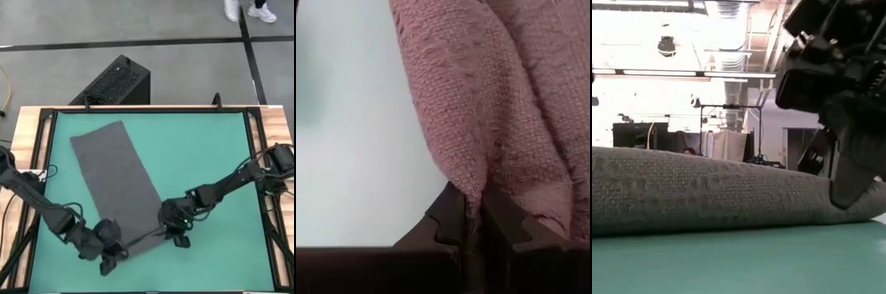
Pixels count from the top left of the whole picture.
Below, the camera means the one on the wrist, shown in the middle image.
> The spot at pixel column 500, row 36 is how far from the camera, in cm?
I'd estimate 11.8 centimetres.
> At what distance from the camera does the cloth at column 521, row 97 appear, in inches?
About 4.6 inches.
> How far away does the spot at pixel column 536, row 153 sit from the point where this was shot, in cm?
Depth: 11.0 centimetres.
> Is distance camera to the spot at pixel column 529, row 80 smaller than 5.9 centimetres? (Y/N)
N
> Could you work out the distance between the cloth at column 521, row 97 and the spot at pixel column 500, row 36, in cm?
Around 2.9 centimetres, point to point.
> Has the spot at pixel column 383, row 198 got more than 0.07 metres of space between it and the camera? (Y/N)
Y
